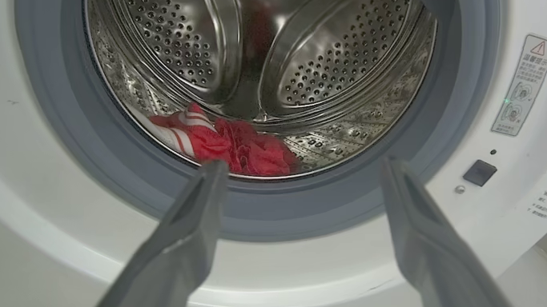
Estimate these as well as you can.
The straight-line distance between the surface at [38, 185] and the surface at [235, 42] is 408 mm.
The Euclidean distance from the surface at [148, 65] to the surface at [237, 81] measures 152 mm.
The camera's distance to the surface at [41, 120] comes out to 320 mm.
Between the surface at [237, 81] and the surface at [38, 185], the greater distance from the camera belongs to the surface at [237, 81].
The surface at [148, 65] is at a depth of 696 mm.
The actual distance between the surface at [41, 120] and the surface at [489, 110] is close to 355 mm.
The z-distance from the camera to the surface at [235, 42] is 673 mm.
